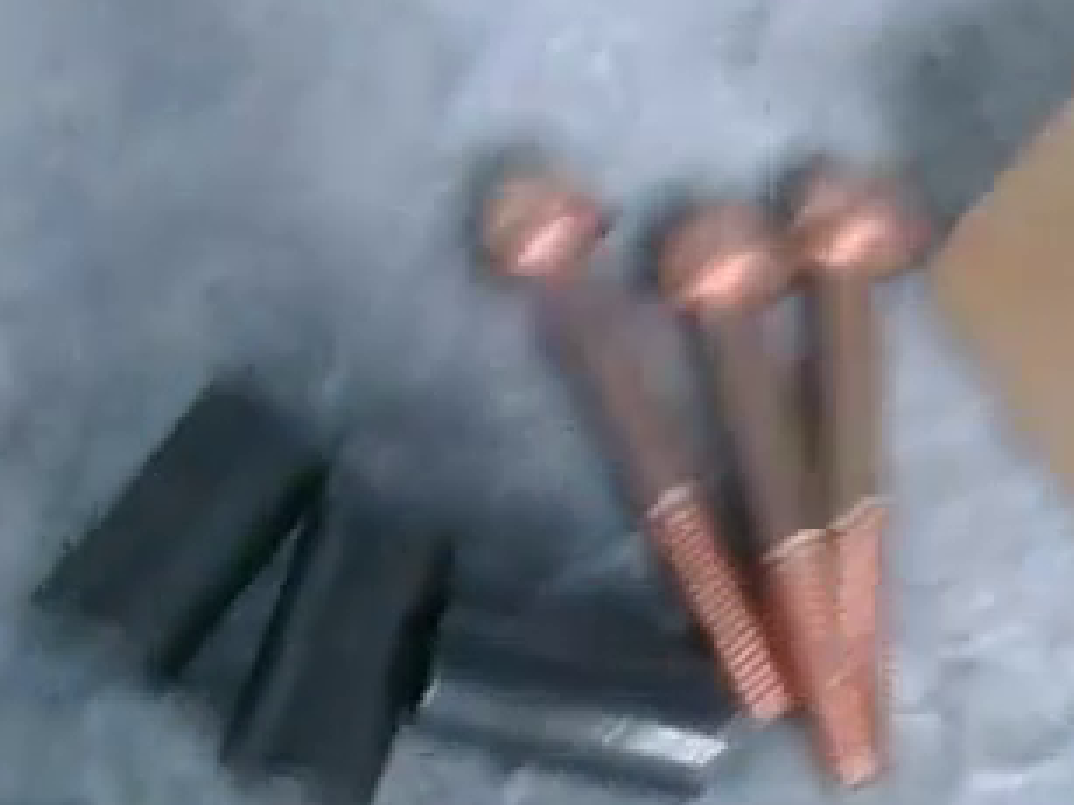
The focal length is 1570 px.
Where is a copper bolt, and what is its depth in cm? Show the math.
Position in the image: (725, 271)
Endpoints: (706, 207), (868, 776)
Size in pixels = √((868 - 706)² + (776 - 207)²) = 592 px
True size ≈ 7.4 cm
Depth = focal length · true size / size in pixels = 1570 · 7.4 / 592 = 19.6 cm
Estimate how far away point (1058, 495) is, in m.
0.21
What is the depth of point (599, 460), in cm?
20.0
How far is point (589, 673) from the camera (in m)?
0.18
